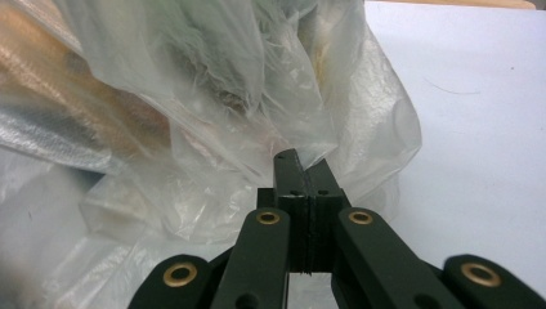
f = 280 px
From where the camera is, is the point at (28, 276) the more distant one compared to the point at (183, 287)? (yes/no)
Yes
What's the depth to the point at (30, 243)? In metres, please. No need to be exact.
Roughly 0.17 m
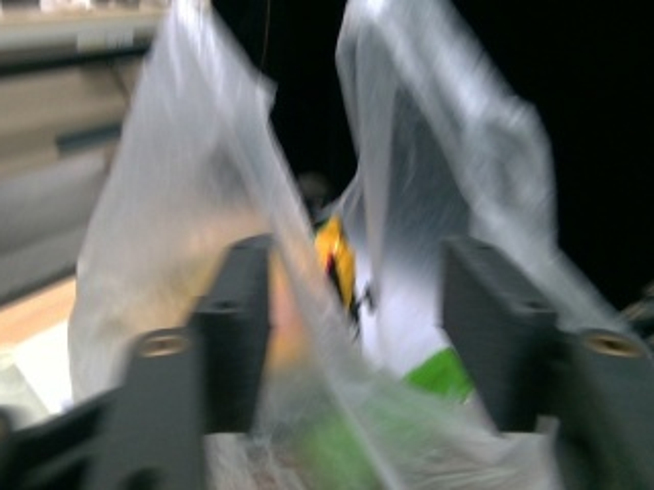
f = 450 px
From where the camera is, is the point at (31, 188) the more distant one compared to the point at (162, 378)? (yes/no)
Yes
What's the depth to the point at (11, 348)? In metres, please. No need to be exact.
Roughly 0.43 m
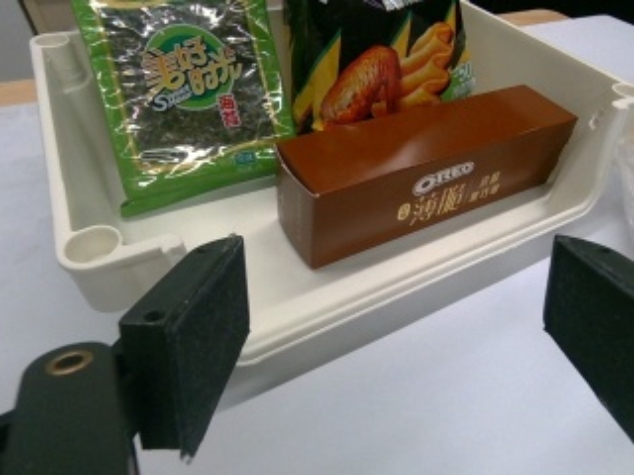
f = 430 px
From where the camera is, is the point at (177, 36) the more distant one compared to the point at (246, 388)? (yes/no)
Yes
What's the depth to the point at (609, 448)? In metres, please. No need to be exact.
Roughly 0.17 m
